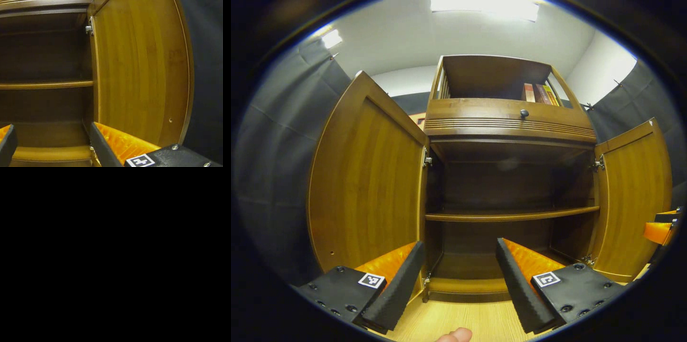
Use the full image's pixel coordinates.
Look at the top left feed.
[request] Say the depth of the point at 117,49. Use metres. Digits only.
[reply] 0.281
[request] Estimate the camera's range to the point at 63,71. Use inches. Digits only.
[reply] 27.5
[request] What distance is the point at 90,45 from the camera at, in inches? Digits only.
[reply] 16.1
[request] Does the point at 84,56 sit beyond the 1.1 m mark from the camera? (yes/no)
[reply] No.
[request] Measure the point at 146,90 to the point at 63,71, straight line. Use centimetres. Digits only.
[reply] 55.9
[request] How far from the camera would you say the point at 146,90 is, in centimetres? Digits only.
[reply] 21.7
